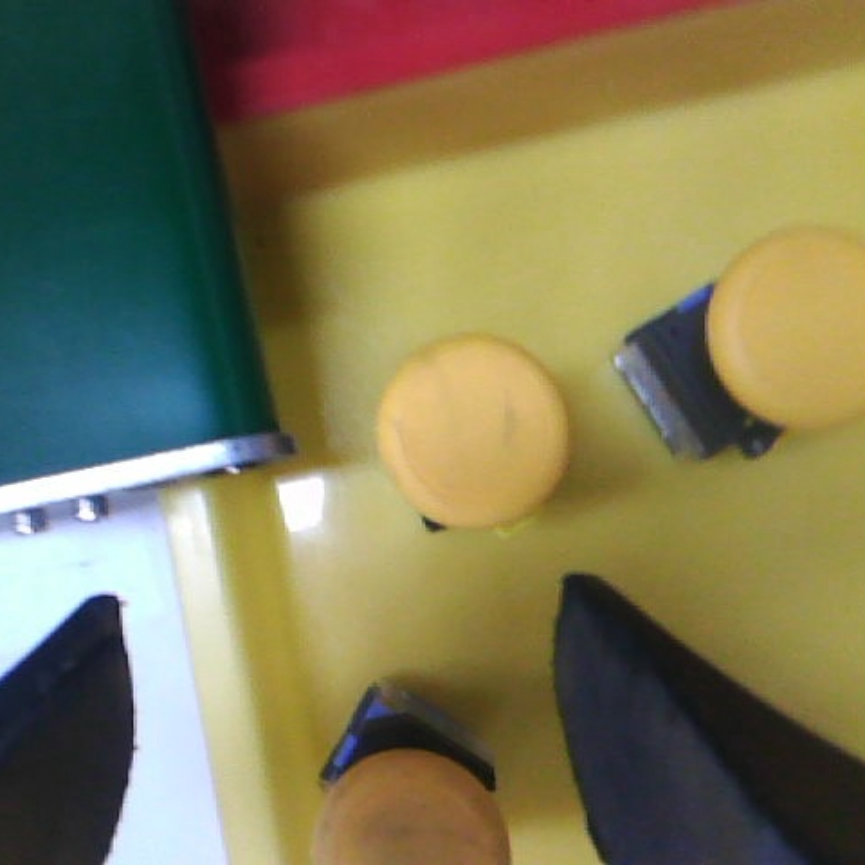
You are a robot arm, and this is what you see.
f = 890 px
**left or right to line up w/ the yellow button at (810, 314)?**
right

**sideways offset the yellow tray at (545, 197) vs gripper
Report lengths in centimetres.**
5.7 centimetres to the right

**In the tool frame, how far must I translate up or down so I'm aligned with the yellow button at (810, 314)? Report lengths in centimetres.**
2.7 centimetres up

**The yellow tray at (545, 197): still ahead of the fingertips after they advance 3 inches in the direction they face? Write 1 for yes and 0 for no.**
1

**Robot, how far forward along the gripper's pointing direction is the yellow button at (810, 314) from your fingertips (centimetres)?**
7.3 centimetres

